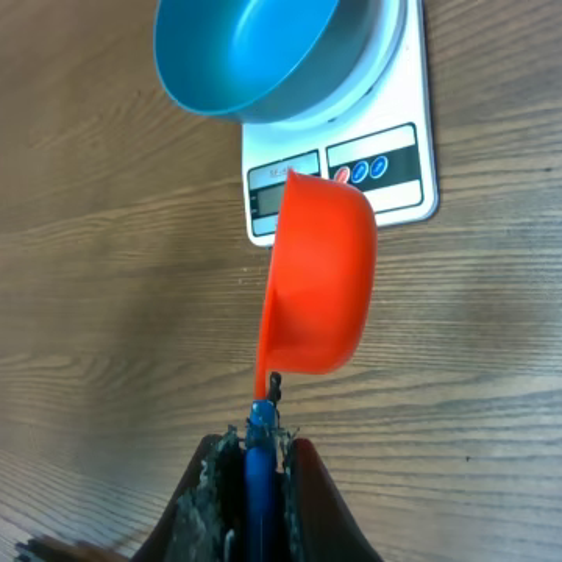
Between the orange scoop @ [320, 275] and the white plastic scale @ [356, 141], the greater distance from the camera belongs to the white plastic scale.
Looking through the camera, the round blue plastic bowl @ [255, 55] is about 39.9 cm away.
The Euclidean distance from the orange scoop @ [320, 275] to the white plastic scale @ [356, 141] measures 23.8 cm.
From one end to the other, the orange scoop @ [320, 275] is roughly 5.8 cm.
